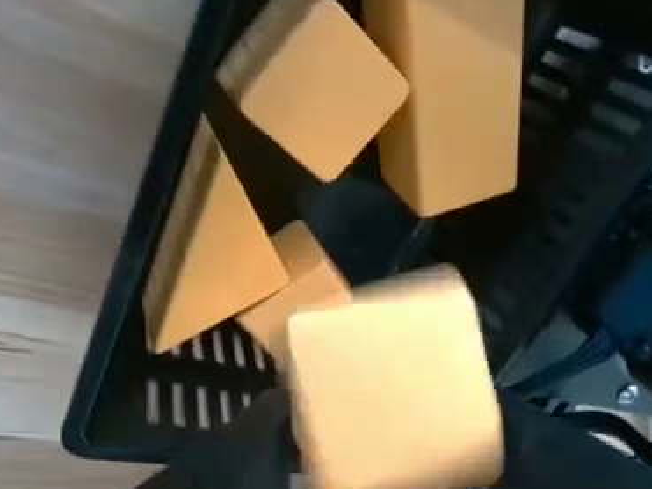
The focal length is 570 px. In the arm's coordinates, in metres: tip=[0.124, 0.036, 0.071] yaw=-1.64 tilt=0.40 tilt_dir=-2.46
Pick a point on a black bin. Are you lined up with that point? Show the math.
Black bin: at (143, 391)
Where the gripper would land: (312, 246)
Error right in the image ≈ -0.050 m
Error up in the image ≈ -0.024 m
Image right, in the arm's axes = (cos(yaw), sin(yaw)) = (cos(-1.64), sin(-1.64)) = (-0.069, -0.998)
Image up, in the arm's axes = (-sin(yaw), cos(yaw)) = (0.998, -0.069)
Move = error right * image right + error up * image up = -0.050 * (-0.069, -0.998) + (-0.024) * (0.998, -0.069) = (-0.021, 0.052) m
Target = tip + move = (0.124, 0.036) + (-0.021, 0.052) = (0.103, 0.088) m
Length of the move = sqrt((-0.021)^2 + 0.052^2) = 0.056 m
Lined up (within 0.02 m)? 0.056 >= 0.02, so no
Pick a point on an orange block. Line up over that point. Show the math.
Orange block: at (391, 391)
Where the gripper would land: (312, 246)
Error right in the image ≈ -0.005 m (measured parallel to the ground, though from here the point appears right of the landing spot)
Error up in the image ≈ 0.017 m (measured parallel to the ground, though from here the point appears below the landing spot)
Image right, in the arm's axes = (cos(yaw), sin(yaw)) = (cos(-1.64), sin(-1.64)) = (-0.069, -0.998)
Image up, in the arm's axes = (-sin(yaw), cos(yaw)) = (0.998, -0.069)
Move = error right * image right + error up * image up = -0.005 * (-0.069, -0.998) + 0.017 * (0.998, -0.069) = (0.017, 0.004) m
Target = tip + move = (0.124, 0.036) + (0.017, 0.004) = (0.141, 0.040) m
Length of the move = sqrt(0.017^2 + 0.004^2) = 0.017 m
Lined up already (within 0.02 m)? 0.017 < 0.02, so yes
